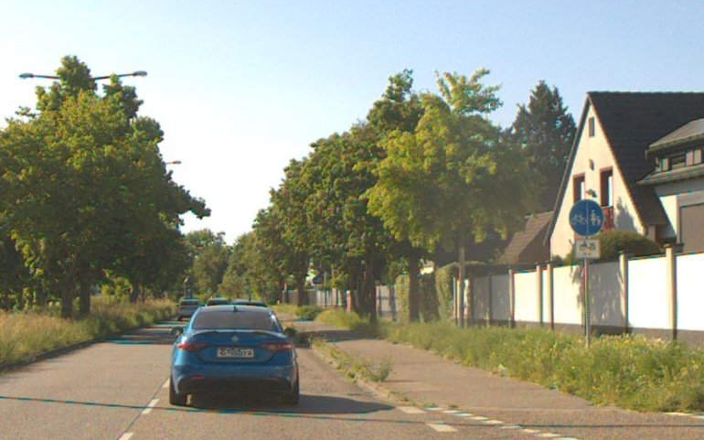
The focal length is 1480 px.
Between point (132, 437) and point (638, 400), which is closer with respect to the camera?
point (132, 437)

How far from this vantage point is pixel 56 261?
68.2 metres

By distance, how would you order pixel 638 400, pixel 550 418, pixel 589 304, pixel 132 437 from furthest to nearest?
pixel 589 304 > pixel 638 400 > pixel 550 418 > pixel 132 437

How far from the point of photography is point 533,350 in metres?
25.7

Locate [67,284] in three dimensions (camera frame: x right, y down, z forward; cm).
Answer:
(-1161, 251, 5961)

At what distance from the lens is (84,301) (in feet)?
227

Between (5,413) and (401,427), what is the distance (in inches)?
227

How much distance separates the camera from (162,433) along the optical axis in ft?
54.8

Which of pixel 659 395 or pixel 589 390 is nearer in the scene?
pixel 659 395

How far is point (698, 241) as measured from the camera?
3191 cm

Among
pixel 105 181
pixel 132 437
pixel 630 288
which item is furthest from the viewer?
pixel 105 181

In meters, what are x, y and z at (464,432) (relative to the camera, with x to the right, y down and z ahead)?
(1.24, 2.25, 16.43)

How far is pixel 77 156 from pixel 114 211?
269 cm

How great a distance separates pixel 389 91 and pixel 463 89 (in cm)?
1610

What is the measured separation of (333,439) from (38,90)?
56.3 m

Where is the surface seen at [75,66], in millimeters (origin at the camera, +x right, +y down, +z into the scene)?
(-12971, -6887, 69036)

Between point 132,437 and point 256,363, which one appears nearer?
point 132,437

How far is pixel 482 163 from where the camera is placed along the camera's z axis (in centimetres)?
3719

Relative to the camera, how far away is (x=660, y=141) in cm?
4951

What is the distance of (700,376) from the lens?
1883 cm

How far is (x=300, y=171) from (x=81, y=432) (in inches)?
2136

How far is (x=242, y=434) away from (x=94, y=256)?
47735 millimetres

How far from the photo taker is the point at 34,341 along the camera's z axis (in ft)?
122
